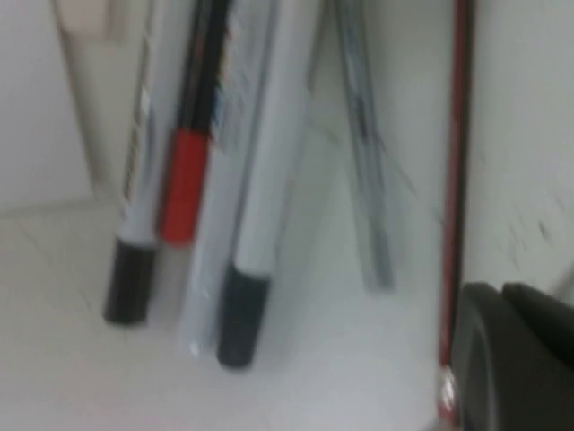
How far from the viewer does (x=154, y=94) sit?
19.9cm

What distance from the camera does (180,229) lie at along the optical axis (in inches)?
8.21

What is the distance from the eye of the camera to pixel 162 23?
0.639 feet

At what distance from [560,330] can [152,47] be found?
0.16m

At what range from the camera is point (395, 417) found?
228mm

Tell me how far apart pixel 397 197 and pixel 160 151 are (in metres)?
0.09

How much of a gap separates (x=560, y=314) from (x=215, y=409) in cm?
16.7

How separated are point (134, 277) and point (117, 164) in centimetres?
4.5

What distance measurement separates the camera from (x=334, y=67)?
205mm

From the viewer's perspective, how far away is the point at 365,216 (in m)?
0.22

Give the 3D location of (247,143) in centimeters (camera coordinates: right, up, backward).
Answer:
(-1.2, 2.9, -20.0)

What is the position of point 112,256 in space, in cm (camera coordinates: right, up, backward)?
(-6.8, -1.4, -22.0)

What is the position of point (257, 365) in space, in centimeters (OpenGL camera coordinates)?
(-0.9, -6.0, -22.7)

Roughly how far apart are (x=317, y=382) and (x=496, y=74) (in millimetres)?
141

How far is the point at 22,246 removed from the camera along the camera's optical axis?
222 mm

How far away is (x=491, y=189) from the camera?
213mm

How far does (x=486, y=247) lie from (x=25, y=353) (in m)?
0.19

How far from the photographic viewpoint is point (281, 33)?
0.630 ft
